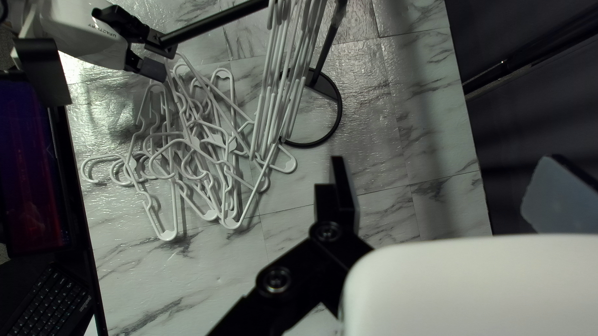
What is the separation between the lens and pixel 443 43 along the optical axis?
0.698 m

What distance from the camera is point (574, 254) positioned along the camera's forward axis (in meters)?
0.072

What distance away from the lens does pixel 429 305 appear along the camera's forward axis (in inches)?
2.51

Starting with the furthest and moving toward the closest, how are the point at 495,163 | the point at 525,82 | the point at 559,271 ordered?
the point at 495,163 > the point at 525,82 > the point at 559,271

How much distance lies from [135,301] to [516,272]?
67.0cm

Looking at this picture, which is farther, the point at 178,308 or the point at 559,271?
the point at 178,308

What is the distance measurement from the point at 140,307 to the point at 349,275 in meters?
0.644

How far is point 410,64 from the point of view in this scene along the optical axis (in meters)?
0.688

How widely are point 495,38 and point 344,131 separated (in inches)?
16.25

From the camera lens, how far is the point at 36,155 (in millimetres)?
598

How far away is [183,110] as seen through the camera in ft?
2.046

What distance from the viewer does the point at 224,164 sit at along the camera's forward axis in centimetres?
63.3

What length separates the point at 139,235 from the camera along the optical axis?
1.993ft

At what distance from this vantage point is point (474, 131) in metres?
0.851

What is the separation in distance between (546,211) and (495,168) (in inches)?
30.41

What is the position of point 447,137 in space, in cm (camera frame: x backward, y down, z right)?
(-68.6, -7.1, 30.4)

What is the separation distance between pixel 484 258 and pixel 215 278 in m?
0.609

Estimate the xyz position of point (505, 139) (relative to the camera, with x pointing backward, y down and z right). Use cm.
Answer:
(-75.6, -7.3, 47.0)

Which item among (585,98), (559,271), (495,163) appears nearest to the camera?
(559,271)

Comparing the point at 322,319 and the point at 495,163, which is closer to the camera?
the point at 322,319

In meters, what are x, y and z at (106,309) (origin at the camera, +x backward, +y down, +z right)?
(-0.595, 0.248, -0.349)

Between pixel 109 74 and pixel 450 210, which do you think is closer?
pixel 109 74

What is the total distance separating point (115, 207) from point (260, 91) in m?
0.346
